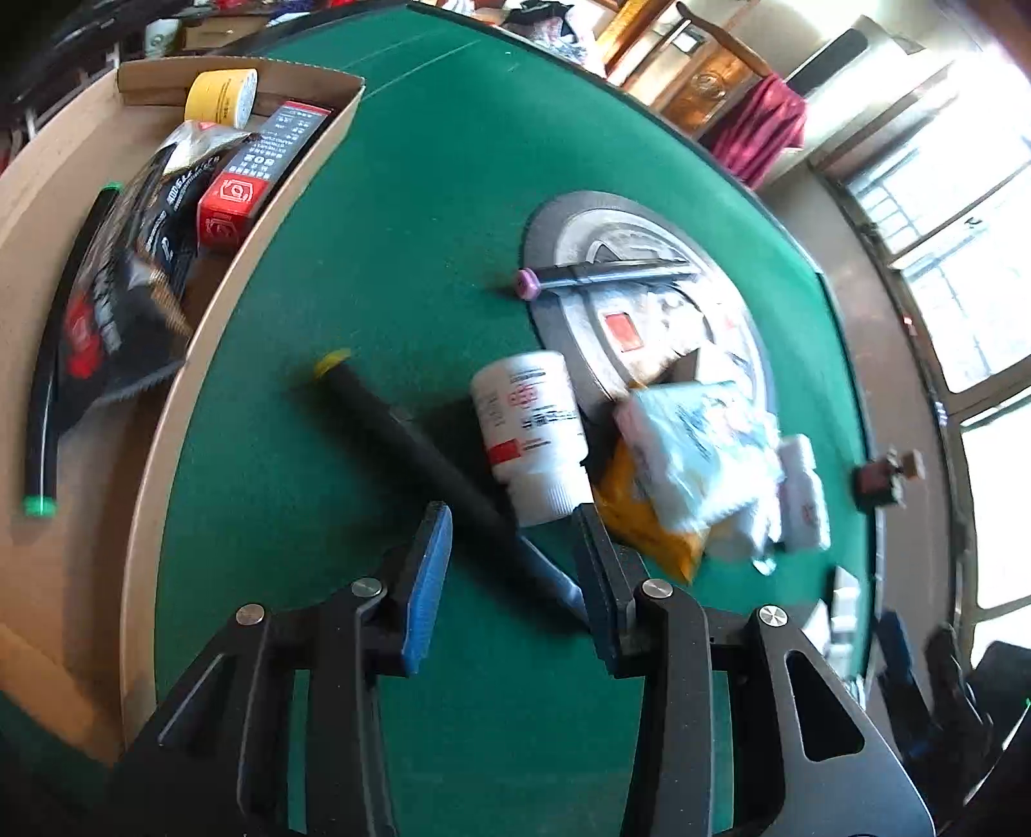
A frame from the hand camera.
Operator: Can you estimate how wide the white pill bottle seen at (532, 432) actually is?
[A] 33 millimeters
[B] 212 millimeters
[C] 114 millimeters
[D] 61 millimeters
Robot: A
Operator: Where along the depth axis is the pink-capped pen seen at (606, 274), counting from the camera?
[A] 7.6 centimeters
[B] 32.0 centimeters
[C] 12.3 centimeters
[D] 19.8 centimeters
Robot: D
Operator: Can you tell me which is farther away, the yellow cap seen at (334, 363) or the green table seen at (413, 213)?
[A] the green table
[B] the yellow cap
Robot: A
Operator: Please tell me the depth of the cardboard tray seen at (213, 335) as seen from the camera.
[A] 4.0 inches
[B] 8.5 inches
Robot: A
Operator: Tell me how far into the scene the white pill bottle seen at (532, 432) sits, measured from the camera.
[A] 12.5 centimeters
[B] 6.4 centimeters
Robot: A
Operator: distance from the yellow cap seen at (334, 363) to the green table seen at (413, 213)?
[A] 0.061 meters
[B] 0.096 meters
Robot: B
